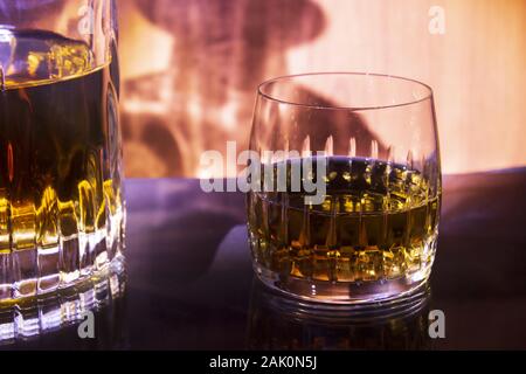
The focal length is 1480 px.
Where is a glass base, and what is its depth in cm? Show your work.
Location: (344, 288)
Edge pixels: (261, 281), (420, 289)
Apparent size = √((420 - 261)² + (289 - 281)²) = 159 px
Physical size ≈ 6.9 cm
Depth = focal length · physical size / apparent size = 1480 · 6.9 / 159 = 64.2 cm
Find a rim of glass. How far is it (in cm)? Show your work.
Location: (341, 106)
Edge pixels: (257, 88), (430, 92)
Apparent size = √((430 - 257)² + (92 - 88)²) = 173 px
Physical size ≈ 7.6 cm
Depth = focal length · physical size / apparent size = 1480 · 7.6 / 173 = 65.0 cm
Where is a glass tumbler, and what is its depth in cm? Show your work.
Location: (343, 187)
Edge pixels: (343, 75), (345, 302)
Apparent size = √((345 - 343)² + (302 - 75)²) = 227 px
Physical size ≈ 9.9 cm
Depth = focal length · physical size / apparent size = 1480 · 9.9 / 227 = 64.5 cm
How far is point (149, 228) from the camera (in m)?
0.75
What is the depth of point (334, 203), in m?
0.64
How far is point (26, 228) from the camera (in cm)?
63.8
